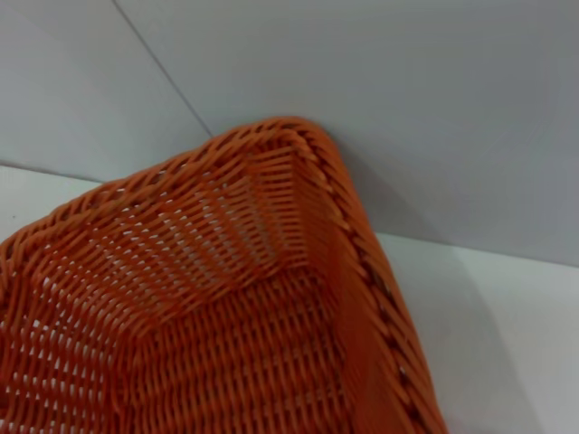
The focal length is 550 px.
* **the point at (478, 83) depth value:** 22.0 cm
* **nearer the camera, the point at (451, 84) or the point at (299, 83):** the point at (451, 84)
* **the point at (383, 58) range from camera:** 22.8 cm
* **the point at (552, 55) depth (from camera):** 19.3 cm
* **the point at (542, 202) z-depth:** 27.7 cm
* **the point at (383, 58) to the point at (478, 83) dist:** 3.9 cm
